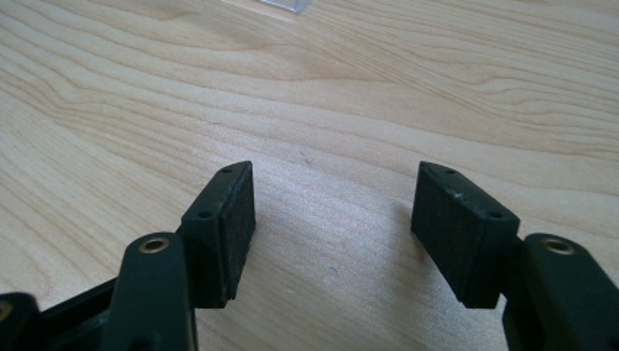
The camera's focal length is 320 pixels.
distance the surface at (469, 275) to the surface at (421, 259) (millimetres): 35
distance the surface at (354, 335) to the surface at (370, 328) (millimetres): 5
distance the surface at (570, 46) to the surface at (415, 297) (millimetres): 151
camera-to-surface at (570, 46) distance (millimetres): 156
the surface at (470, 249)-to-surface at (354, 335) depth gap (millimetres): 24
